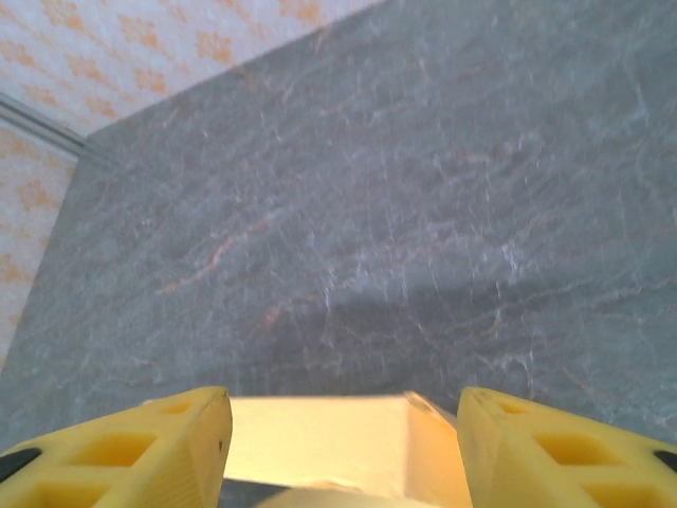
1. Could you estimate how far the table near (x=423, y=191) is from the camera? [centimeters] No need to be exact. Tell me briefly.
Seen from the camera, the table near (x=423, y=191) lies at a depth of 33 cm.
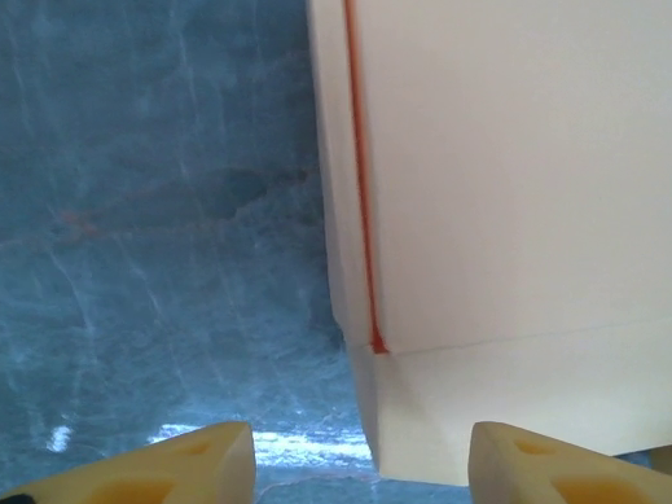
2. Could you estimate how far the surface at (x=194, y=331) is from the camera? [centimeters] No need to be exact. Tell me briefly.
Seen from the camera, the surface at (x=194, y=331) lies at a depth of 16 cm.
